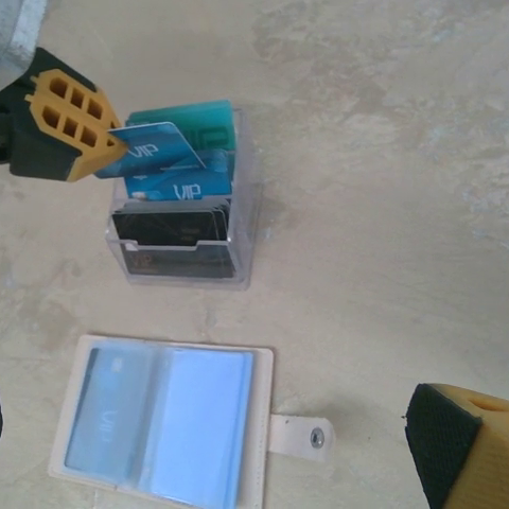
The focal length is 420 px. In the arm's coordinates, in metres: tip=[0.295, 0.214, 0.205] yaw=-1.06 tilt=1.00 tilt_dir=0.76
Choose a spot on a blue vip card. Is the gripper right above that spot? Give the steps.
Blue vip card: at (169, 143)
Where the gripper would land: (310, 445)
Error right in the picture ≈ -0.059 m
Error up in the picture ≈ 0.175 m
Picture right, in the arm's axes = (cos(yaw), sin(yaw)) = (cos(-1.06), sin(-1.06)) = (0.489, -0.872)
Picture up, in the arm's axes = (-sin(yaw), cos(yaw)) = (0.872, 0.489)
Move = error right × picture right + error up × picture up = -0.059 × (0.489, -0.872) + 0.175 × (0.872, 0.489) = (0.124, 0.137) m
Goal = tip + move = (0.295, 0.214) + (0.124, 0.137) = (0.419, 0.351) m
Length of the move = √(0.124² + 0.137²) = 0.185 m
Lined up (within 0.02 m)? 0.185 ≥ 0.02, so no
